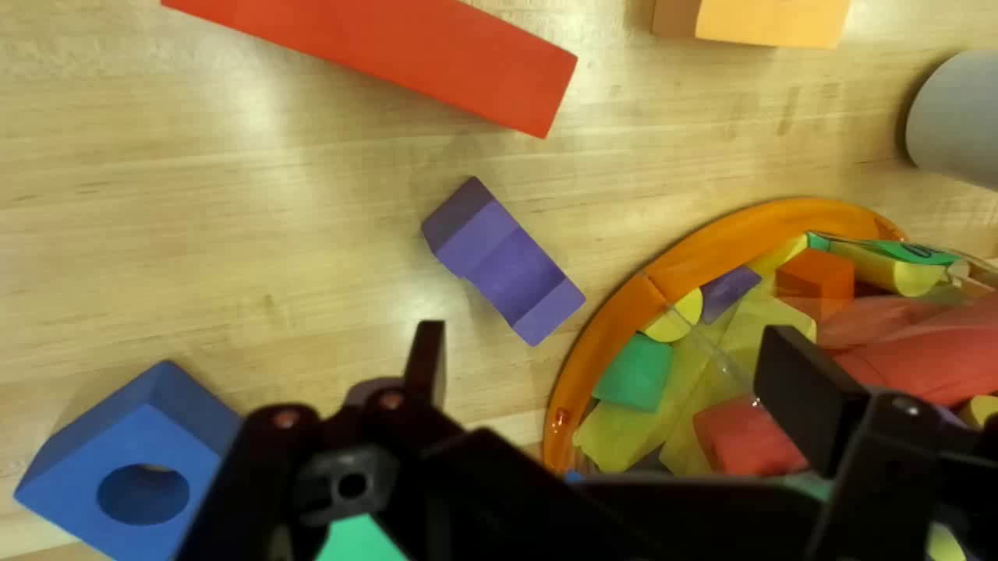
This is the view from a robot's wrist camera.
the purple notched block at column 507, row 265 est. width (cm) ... 3.5
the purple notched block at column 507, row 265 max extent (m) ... 0.085
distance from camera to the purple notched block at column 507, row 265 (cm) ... 27.6
